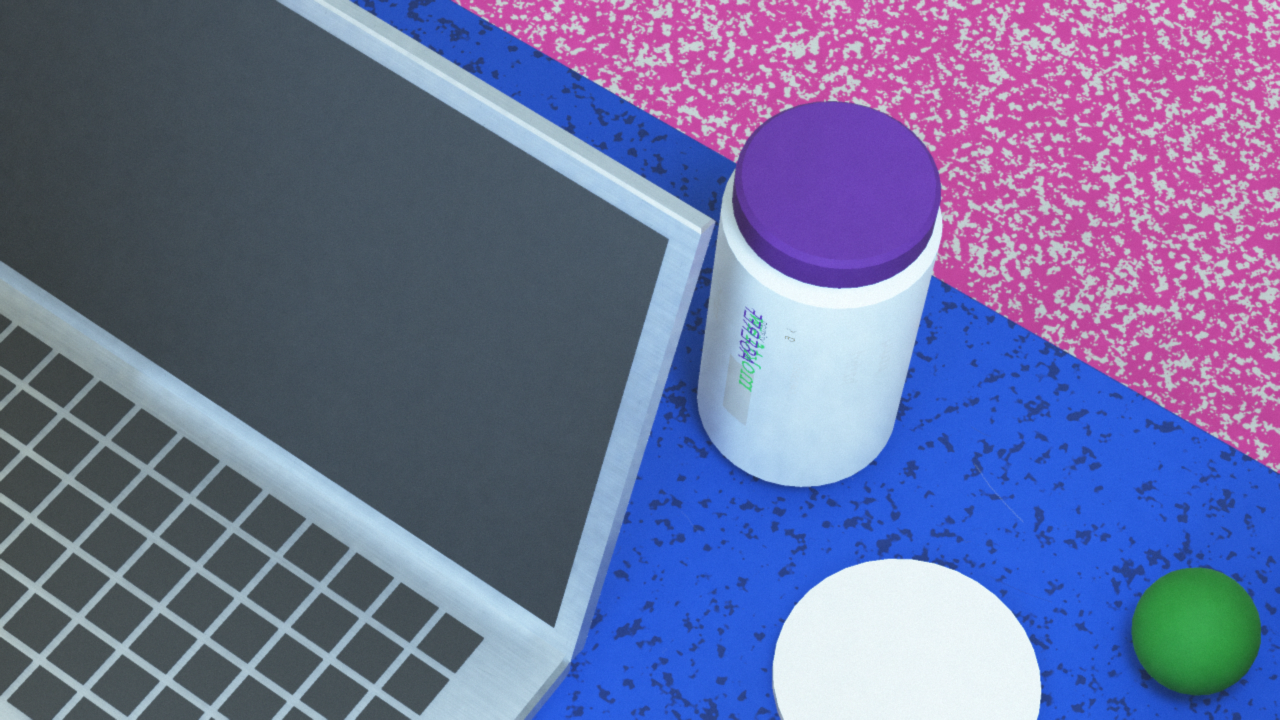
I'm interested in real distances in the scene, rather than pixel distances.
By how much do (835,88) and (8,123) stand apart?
1251 millimetres

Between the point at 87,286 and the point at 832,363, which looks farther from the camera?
the point at 87,286

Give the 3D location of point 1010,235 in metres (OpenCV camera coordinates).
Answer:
(0.276, -0.093, 2.064)

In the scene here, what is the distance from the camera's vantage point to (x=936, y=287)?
1.024 metres

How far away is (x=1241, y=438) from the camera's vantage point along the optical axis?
1.979m

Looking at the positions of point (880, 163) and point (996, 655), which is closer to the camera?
point (880, 163)

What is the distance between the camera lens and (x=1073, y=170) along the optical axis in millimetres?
2100

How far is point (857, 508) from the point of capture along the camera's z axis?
0.972 m

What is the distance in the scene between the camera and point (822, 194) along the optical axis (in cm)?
87.2

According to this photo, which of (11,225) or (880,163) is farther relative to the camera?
(11,225)

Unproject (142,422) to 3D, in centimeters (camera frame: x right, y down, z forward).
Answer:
(-17.3, 2.2, 96.1)

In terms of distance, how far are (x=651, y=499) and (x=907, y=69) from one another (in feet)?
4.011

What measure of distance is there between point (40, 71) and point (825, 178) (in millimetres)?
263

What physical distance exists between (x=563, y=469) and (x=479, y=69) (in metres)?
0.246

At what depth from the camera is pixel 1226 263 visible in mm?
2061

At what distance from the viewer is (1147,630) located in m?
0.918

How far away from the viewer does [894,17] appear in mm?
2171
